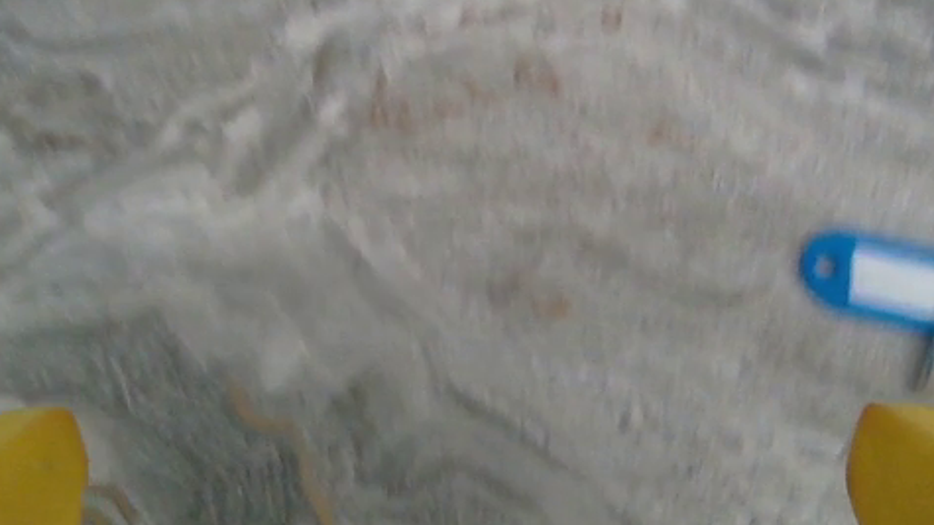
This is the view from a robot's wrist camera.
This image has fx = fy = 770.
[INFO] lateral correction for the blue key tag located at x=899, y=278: right
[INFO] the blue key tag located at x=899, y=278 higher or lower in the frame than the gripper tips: higher
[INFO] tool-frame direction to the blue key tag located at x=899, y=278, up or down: down
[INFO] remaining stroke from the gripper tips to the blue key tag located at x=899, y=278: 0.093 meters
